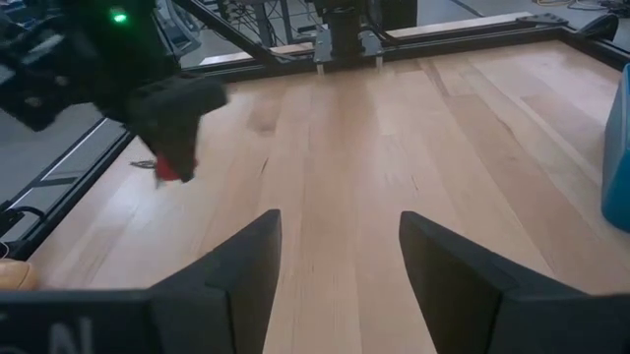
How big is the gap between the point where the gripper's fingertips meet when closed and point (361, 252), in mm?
170

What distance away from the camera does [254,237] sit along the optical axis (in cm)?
7.8

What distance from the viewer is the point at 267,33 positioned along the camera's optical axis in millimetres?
1877

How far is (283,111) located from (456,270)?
1.473 feet

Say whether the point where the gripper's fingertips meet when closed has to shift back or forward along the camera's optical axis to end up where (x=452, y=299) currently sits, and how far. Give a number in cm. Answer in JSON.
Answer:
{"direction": "back", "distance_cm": 3.1}

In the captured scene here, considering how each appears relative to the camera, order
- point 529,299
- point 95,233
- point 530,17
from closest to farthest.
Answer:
point 529,299 < point 95,233 < point 530,17

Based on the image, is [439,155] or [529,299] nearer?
[529,299]

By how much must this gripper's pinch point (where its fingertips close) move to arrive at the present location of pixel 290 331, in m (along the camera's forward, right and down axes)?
(0.116, -0.027, 0.092)

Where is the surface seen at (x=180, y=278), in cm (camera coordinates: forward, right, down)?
(5.9, -2.5, 1.9)

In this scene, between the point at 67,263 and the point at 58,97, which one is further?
the point at 67,263

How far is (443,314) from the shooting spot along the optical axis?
8.2cm

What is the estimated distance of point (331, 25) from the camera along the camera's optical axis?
1.891 feet

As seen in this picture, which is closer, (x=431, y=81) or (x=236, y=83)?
(x=431, y=81)

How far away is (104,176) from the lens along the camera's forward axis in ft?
1.414

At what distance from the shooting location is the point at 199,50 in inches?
111.40

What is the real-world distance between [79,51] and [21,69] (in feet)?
0.109

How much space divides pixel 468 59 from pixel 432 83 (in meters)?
0.111

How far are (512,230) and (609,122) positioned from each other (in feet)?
0.566

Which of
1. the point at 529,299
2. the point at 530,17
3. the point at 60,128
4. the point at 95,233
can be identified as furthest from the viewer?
the point at 60,128

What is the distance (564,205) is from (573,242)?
1.70 inches

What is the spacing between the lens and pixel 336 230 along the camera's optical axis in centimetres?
29.3

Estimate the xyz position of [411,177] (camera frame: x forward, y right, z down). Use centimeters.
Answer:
(33.3, 10.3, 0.1)

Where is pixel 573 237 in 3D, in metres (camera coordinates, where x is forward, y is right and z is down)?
(0.249, 0.205, 0.048)

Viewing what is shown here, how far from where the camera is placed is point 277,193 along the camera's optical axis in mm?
348

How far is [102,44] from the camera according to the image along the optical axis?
214 millimetres

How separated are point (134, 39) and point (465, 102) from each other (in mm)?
398

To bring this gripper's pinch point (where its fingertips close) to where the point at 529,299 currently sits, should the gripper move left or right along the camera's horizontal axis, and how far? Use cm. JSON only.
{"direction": "right", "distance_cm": 2.7}
